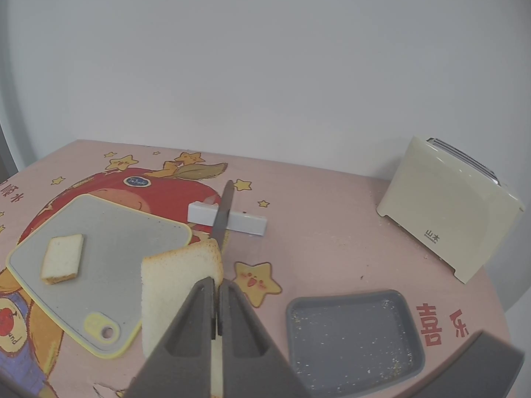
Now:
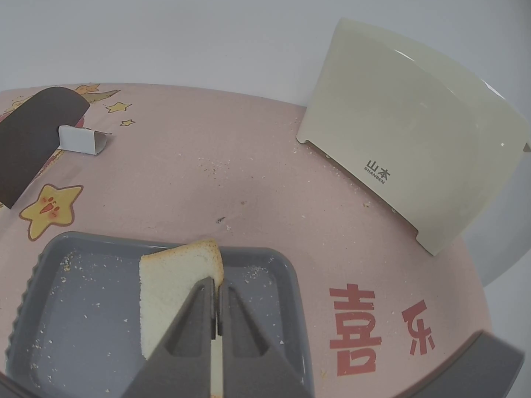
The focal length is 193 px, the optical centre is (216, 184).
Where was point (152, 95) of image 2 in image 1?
[260, 172]
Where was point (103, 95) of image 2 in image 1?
[216, 169]
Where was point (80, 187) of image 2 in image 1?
[268, 263]
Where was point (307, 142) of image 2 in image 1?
[386, 216]
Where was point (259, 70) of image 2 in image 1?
[339, 151]
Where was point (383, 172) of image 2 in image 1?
[435, 237]
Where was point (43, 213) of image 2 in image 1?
[252, 286]
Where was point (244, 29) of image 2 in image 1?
[331, 120]
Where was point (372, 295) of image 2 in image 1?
[434, 308]
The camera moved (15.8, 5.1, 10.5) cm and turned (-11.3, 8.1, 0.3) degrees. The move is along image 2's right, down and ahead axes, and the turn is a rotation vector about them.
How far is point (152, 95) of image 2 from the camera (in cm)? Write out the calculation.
In image 1: (260, 172)
Lens distortion: too large to triangulate
Depth by eye ≈ 33.0 cm
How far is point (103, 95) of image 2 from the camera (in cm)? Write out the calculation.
In image 1: (216, 169)
Lens distortion: too large to triangulate
Depth by eye ≈ 32.3 cm
